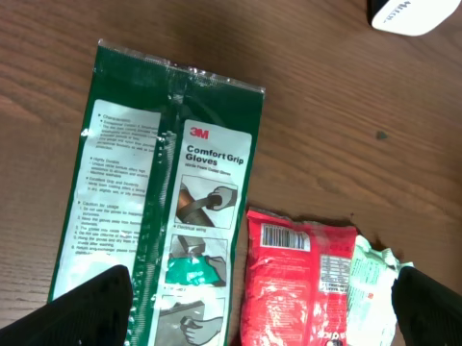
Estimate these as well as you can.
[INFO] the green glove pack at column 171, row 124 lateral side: Left
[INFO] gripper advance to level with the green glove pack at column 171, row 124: 0.17 m
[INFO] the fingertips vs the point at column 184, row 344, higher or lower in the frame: Higher
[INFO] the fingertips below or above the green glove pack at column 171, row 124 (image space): Below
